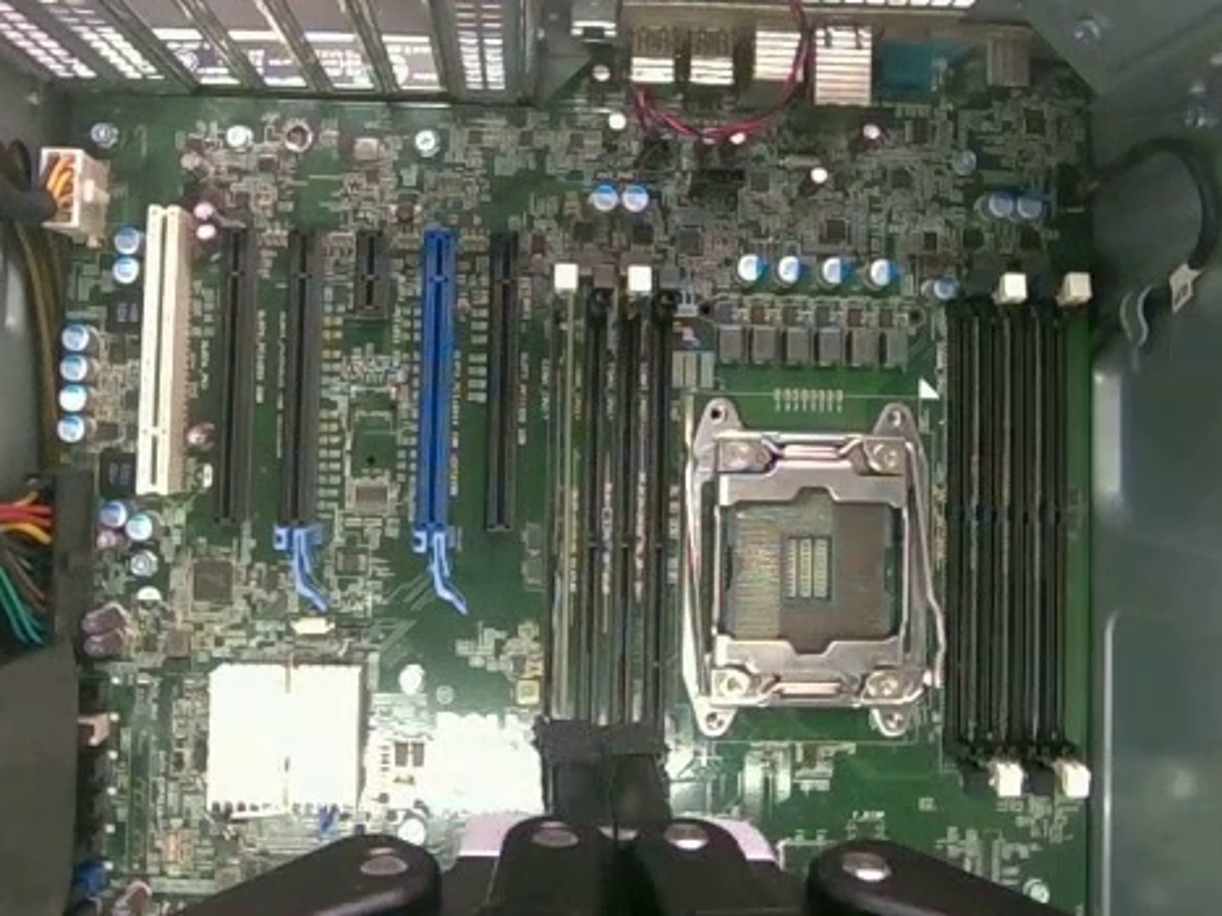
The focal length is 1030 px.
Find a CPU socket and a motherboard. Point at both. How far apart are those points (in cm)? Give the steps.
CPU socket: at (807, 569), depth ≈ 32.1 cm
Motherboard: at (488, 422), depth ≈ 32.1 cm
Difference in the image plane ≈ 10.9 cm
Depth difference = 32.1 - 32.1 = 0.0 cm
Straight-line distance = sqrt(difference in the image plane^2 + depth difference^2) = sqrt(10.9^2 + 0.0^2) = 10.9 cm
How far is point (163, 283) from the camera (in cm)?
31.0
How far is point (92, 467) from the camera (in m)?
0.317
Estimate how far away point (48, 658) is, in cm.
27.6
